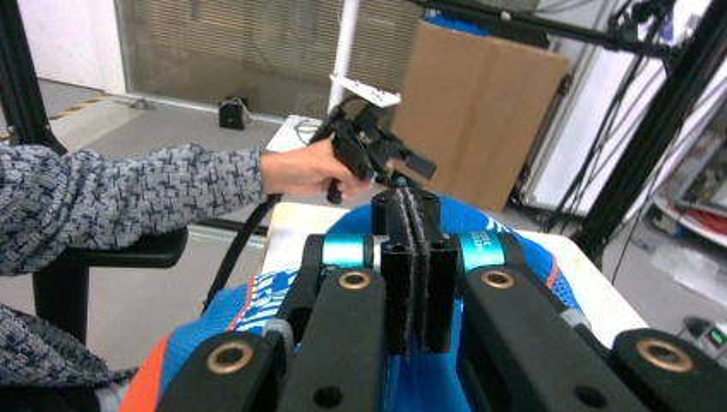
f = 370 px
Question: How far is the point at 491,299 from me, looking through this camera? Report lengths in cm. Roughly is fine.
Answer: 7

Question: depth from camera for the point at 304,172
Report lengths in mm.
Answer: 496

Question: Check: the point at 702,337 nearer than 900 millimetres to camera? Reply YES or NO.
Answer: NO

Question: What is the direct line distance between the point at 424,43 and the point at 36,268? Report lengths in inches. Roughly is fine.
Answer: 67

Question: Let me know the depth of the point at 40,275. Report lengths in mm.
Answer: 478

